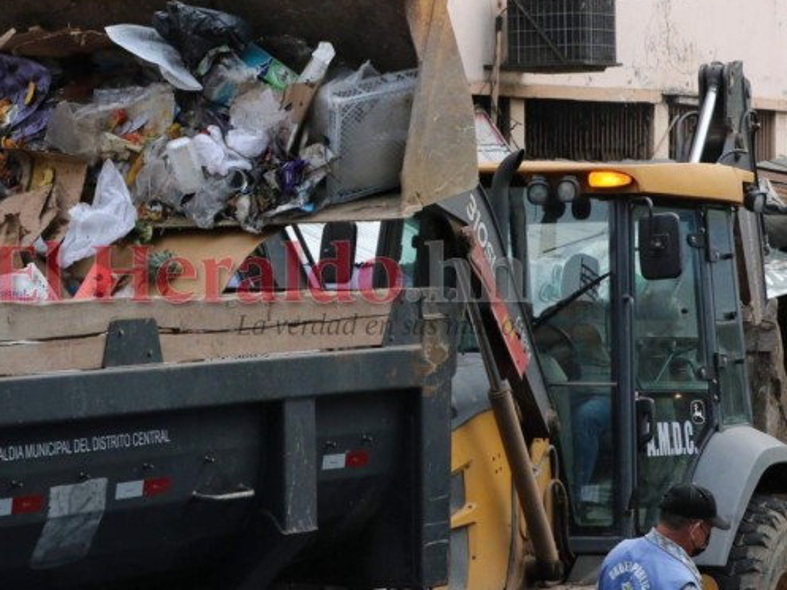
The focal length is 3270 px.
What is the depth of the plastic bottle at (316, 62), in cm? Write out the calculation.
Edges: (329, 41), (306, 82)
True size ≈ 14.5 cm
Size in pixels = sqrt((329 - 306)^2 + (82 - 41)^2) = 47 px
Distance from the camera = focal length * true size / size in pixels = 3270 * 14.5 / 47 = 1008.8 cm
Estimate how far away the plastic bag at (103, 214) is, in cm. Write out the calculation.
Edges: (123, 176), (60, 265)
True size ≈ 33.2 cm
Size in pixels = sqrt((123 - 60)^2 + (265 - 176)^2) = 109 px
Distance from the camera = focal length * true size / size in pixels = 3270 * 33.2 / 109 = 996.0 cm
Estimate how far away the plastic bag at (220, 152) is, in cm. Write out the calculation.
Edges: (209, 126), (250, 169)
True size ≈ 18.5 cm
Size in pixels = sqrt((250 - 209)^2 + (169 - 126)^2) = 59 px
Distance from the camera = focal length * true size / size in pixels = 3270 * 18.5 / 59 = 1025.3 cm
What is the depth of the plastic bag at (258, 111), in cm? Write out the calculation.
Edges: (229, 114), (288, 114)
True size ≈ 18.7 cm
Size in pixels = 288 - 229 = 59 px
Distance from the camera = focal length * true size / size in pixels = 3270 * 18.7 / 59 = 1036.4 cm
